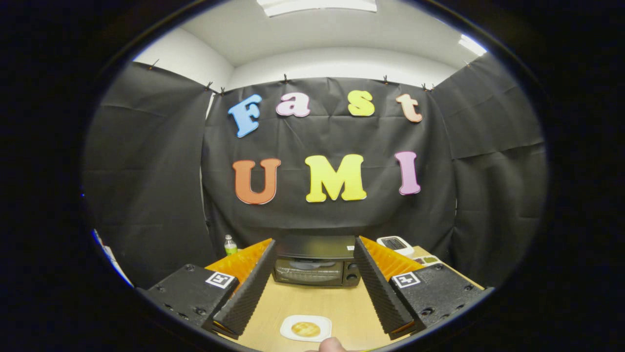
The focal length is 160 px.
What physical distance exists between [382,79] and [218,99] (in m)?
1.489

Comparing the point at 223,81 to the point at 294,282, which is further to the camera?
the point at 223,81

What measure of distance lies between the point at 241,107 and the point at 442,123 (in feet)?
5.467

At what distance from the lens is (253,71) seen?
117.2 centimetres

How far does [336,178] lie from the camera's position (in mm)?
965

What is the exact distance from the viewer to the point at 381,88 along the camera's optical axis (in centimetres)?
101.1

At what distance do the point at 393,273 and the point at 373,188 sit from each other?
91.5cm

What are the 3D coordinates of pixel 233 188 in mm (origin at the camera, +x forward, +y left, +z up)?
(993, 590, -86)

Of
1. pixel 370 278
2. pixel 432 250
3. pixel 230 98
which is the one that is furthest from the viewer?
pixel 230 98

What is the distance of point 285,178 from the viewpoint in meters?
0.975

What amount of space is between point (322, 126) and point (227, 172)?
0.760 metres

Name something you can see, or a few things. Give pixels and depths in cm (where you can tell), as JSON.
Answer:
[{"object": "bench", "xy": [312, 303]}, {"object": "toaster oven", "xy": [316, 266], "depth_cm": 49.2}, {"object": "white plate", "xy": [288, 327]}]

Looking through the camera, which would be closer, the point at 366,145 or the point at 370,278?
the point at 370,278

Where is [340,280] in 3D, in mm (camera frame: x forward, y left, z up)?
(478, -92, -457)

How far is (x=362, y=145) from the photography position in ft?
3.209

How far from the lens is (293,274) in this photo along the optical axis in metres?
0.495

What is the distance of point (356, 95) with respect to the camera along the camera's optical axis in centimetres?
101.0

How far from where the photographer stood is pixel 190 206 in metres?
0.748
